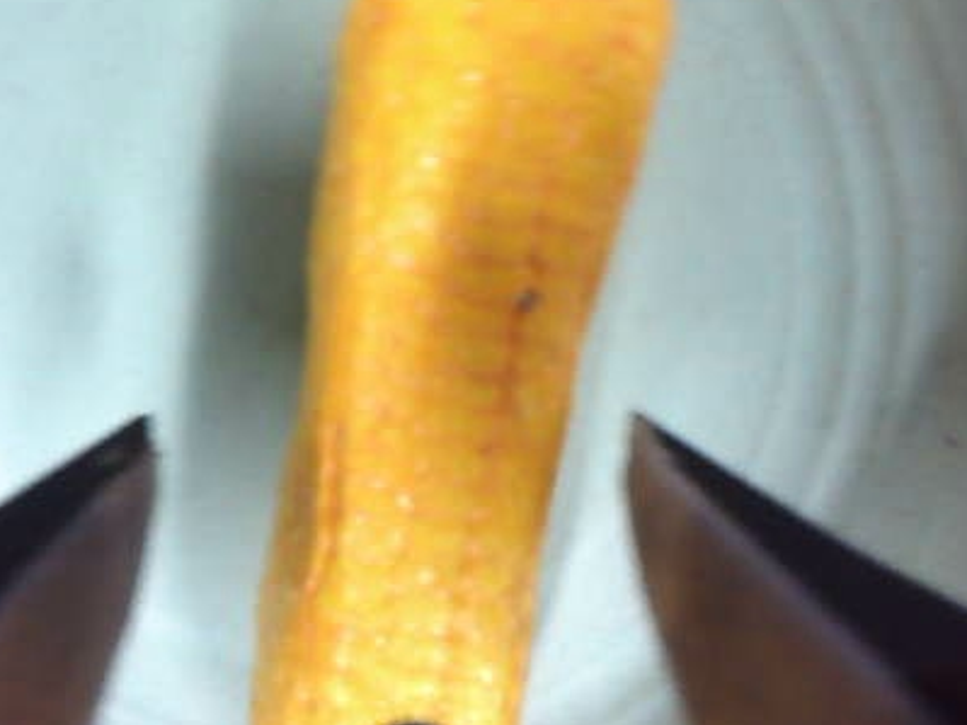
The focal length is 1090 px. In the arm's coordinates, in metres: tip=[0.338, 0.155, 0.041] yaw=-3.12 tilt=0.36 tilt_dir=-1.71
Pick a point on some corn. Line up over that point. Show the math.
Corn: pixel (502, 54)
Spot straight below the gripper: (394, 443)
Error right in the image ~ 0.010 m
Error up in the image ~ 0.046 m
Image right, in the arm's axes = (cos(yaw), sin(yaw)) = (cos(-3.12), sin(-3.12)) = (-1.000, -0.022)
Image up, in the arm's axes = (-sin(yaw), cos(yaw)) = (0.022, -1.000)
Move = error right * image right + error up * image up = 0.010 * (-1.000, -0.022) + 0.046 * (0.022, -1.000) = (-0.009, -0.046) m
Target = tip + move = (0.338, 0.155) + (-0.009, -0.046) = (0.329, 0.109) m
Length of the move = sqrt((-0.009)**2 + (-0.046)**2) = 0.047 m
Lined up to begin with (within 0.02 m)? 0.047 >= 0.02, so no
